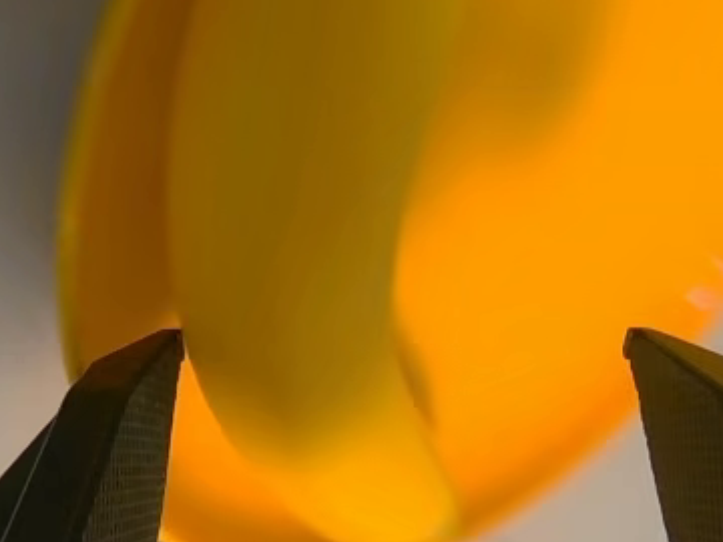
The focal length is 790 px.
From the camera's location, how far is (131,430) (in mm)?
98

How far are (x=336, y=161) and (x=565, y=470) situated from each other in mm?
153

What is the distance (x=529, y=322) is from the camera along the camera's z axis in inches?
8.53

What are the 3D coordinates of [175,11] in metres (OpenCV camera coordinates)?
(-0.026, -0.037, 0.113)

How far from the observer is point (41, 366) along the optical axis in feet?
0.431

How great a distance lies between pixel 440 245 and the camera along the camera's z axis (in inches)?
7.51

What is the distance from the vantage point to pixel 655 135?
212 mm

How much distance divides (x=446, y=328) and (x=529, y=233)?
3.2cm

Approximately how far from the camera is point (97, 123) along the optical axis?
0.378ft

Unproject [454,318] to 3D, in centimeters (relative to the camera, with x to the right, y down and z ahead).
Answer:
(2.4, 1.2, 20.3)

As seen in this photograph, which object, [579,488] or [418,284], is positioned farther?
[579,488]

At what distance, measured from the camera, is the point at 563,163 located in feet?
0.659

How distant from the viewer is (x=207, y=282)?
12.3 cm

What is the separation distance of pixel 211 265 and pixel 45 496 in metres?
0.048

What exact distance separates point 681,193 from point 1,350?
18.1 cm

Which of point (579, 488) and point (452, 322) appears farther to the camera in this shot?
point (579, 488)

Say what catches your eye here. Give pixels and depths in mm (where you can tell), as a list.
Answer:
- yellow plate (669, 89): 207 mm
- banana (308, 233)

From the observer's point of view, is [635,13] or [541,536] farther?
[541,536]
